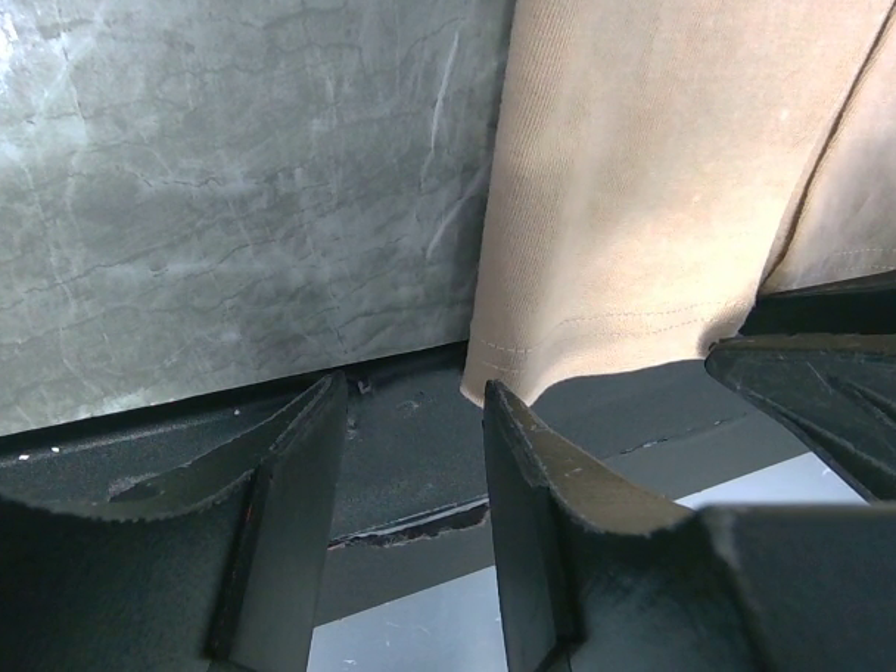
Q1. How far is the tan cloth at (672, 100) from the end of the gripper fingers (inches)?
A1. 3.7 inches.

